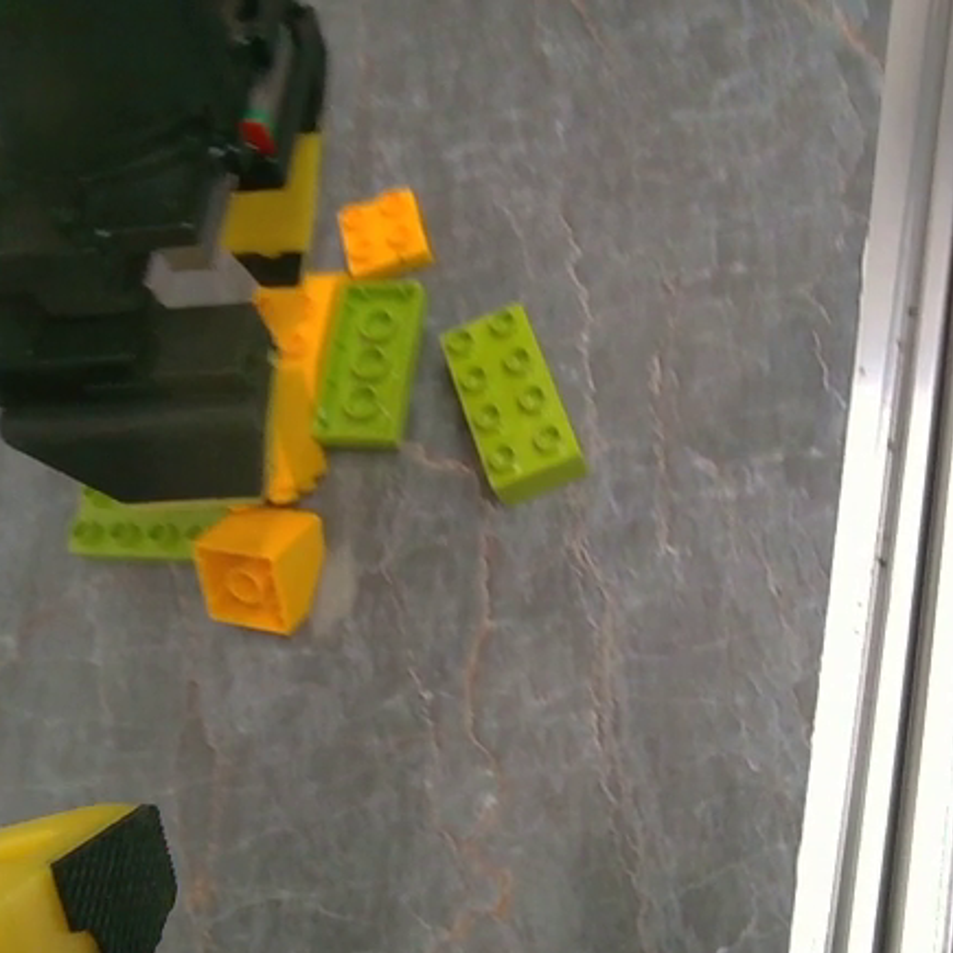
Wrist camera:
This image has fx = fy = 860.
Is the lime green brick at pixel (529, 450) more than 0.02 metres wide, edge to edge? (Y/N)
Y
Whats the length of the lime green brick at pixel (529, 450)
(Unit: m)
0.066 metres
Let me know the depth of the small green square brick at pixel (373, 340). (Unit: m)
0.320 metres
